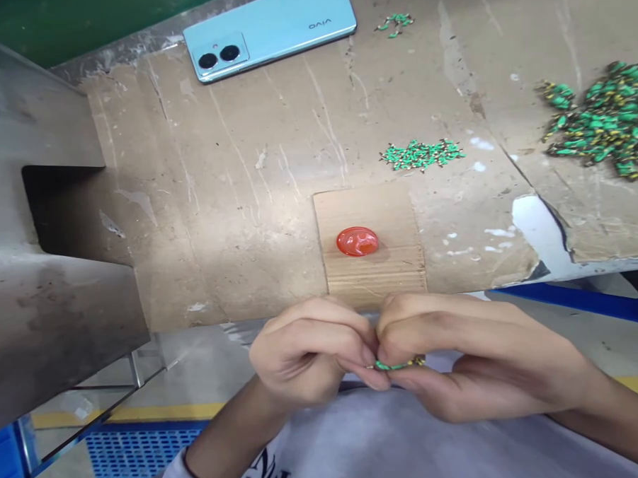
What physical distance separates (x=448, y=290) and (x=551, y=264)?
87 millimetres

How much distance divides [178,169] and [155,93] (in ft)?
0.37

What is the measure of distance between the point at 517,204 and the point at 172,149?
0.35 meters

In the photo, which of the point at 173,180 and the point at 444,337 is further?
the point at 173,180

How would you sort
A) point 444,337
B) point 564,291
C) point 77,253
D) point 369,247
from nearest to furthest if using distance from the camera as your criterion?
point 444,337, point 369,247, point 77,253, point 564,291

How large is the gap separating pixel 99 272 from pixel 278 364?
228mm

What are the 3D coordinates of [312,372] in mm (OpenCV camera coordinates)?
(-4, 105, 131)

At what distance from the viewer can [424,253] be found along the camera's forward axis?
222 mm

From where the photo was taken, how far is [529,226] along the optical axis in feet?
0.72

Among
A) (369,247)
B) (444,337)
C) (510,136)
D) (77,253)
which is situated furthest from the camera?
(77,253)

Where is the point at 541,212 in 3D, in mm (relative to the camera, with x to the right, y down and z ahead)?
(191, -31, 220)

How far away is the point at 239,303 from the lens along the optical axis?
0.762 feet

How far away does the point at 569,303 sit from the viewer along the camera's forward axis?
0.81 m

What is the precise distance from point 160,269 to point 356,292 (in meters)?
0.22

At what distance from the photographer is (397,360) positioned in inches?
4.24

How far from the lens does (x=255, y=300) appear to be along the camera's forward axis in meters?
0.23

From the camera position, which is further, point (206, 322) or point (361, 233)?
point (206, 322)

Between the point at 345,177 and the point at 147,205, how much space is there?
8.84 inches

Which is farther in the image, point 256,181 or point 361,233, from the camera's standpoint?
point 256,181

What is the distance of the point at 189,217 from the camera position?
231mm

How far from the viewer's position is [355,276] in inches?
8.81

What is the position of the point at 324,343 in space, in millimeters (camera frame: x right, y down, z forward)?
(2, 66, 107)

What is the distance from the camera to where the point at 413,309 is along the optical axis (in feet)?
0.39
